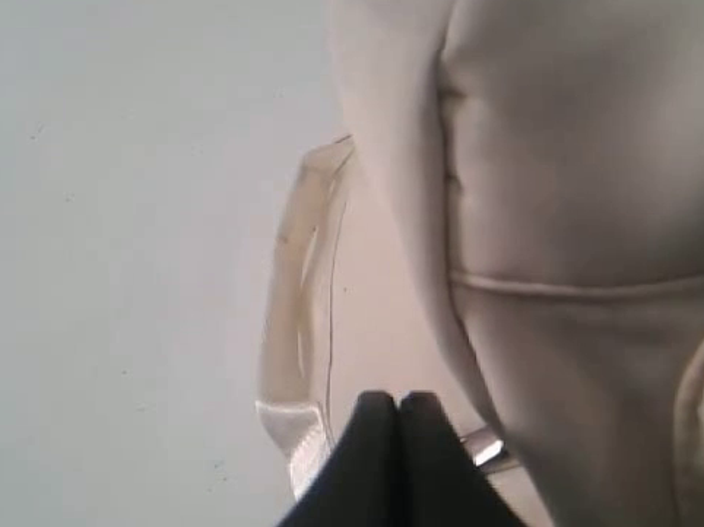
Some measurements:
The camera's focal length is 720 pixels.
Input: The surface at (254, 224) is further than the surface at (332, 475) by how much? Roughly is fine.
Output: 25 cm
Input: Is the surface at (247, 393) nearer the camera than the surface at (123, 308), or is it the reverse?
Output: the surface at (247, 393)
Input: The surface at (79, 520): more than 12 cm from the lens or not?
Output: yep
